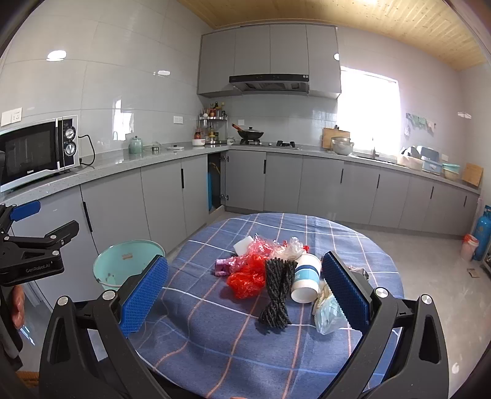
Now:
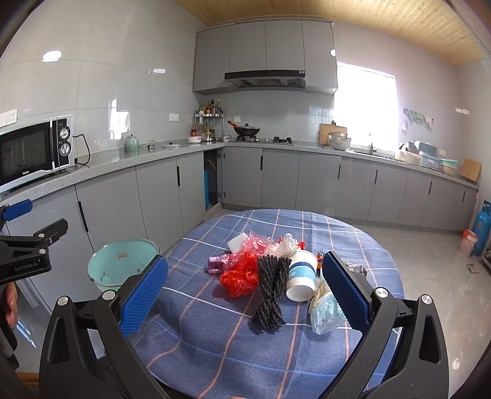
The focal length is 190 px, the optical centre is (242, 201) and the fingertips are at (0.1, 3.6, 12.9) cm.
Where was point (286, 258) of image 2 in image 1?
[292, 261]
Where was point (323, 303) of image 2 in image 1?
[327, 305]
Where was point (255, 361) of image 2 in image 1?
[262, 360]
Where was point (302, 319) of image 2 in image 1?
[307, 320]
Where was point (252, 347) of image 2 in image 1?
[259, 347]
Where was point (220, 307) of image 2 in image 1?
[227, 308]
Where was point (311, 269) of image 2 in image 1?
[315, 272]
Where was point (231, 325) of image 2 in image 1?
[238, 325]
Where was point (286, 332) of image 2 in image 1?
[291, 332]
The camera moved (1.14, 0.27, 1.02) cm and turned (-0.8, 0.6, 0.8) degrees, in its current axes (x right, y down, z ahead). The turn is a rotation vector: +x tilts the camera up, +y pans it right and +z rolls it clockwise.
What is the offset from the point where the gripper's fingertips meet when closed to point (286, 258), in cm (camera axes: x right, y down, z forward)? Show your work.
In image 1: (292, 261)
Lens distortion: small
Corrected for the turn = (292, 261) rotated by (0.8, -0.6, -0.8) degrees = (290, 257)
Disparity in x = 290 - 286 = 4 px, too small to triangulate
Depth: about 28.8 cm
Right of the camera: about 6.9 cm
Down from the camera: about 9.0 cm
Offset = (right, down, depth) - fingertips = (6.9, 9.0, 28.8) - (0.1, 3.6, 12.9) = (6.8, 5.4, 15.9) cm
Between the fingers? no
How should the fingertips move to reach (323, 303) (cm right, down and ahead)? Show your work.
In image 1: (327, 305)
Lens distortion: too large to triangulate
Depth: about 23.2 cm
Right of the camera: about 11.9 cm
Down from the camera: about 15.1 cm
Offset = (right, down, depth) - fingertips = (11.9, 15.1, 23.2) - (0.1, 3.6, 12.9) = (11.8, 11.5, 10.3) cm
Between the fingers? no
